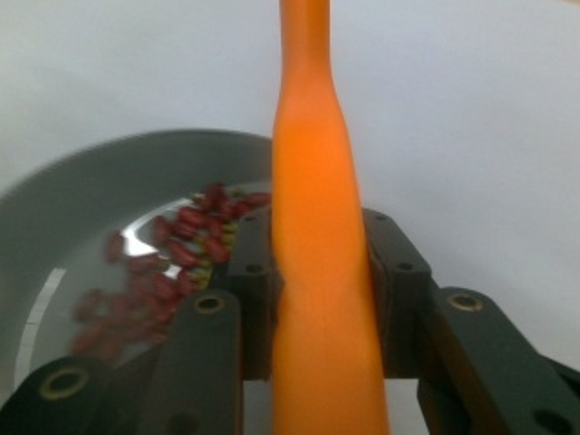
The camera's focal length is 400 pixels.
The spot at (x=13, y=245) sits 160 millimetres from the camera.
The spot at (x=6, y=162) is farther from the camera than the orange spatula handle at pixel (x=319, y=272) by 129 millimetres.
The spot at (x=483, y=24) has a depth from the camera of 270 millimetres.
